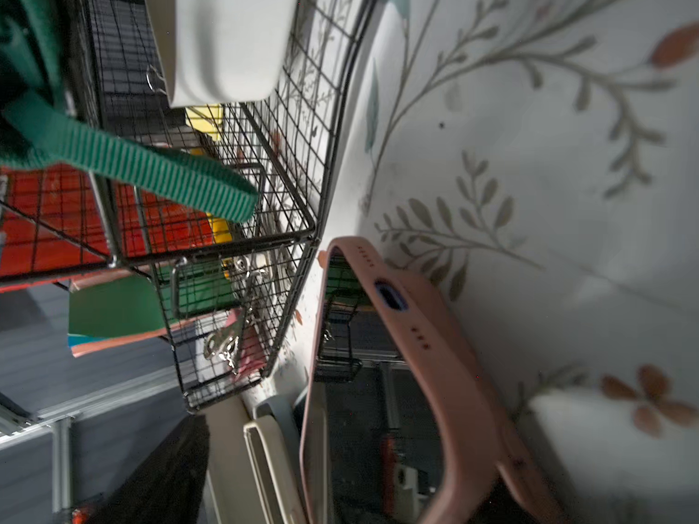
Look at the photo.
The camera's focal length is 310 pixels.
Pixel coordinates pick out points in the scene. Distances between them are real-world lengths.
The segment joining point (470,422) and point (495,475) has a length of one centimetre.
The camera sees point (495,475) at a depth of seven centimetres.
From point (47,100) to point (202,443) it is nine centimetres.
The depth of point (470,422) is seven centimetres.
